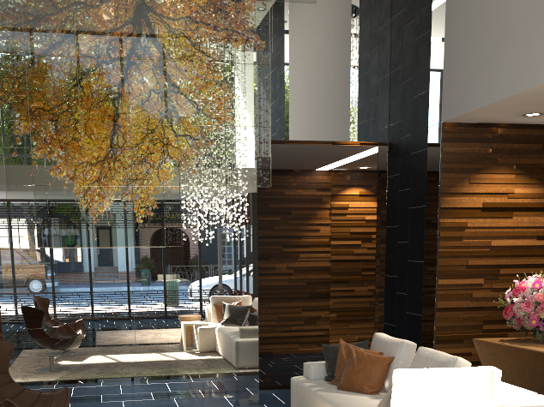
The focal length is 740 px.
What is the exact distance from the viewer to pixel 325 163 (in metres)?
10.9

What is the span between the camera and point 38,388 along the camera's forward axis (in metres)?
7.83

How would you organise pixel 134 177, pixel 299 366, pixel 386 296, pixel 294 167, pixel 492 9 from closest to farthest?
pixel 492 9
pixel 134 177
pixel 386 296
pixel 299 366
pixel 294 167

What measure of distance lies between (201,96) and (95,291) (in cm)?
234

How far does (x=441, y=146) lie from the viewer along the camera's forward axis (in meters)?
7.55

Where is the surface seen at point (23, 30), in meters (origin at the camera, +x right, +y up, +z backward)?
(-2.22, 1.49, -7.18)

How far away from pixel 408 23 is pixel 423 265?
2544mm

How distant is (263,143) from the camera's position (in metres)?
7.61

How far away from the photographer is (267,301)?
1145 centimetres

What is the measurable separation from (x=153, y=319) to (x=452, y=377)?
14.4 ft

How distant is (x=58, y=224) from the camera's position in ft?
23.4

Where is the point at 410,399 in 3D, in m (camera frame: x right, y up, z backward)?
(0.87, -1.19, -4.47)

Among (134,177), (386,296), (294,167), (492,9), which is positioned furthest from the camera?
(294,167)

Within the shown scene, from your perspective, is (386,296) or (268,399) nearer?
(268,399)

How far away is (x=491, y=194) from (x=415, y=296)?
125 centimetres

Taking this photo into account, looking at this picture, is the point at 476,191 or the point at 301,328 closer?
the point at 476,191

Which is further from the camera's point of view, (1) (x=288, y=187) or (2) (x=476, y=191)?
(1) (x=288, y=187)

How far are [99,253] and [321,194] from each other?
178 inches

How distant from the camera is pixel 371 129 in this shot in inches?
349

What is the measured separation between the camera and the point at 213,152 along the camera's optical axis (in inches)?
295

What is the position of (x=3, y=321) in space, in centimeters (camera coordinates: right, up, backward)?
(-287, -123, -780)

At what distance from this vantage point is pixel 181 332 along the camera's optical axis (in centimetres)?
822

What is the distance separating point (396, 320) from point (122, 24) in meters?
4.14
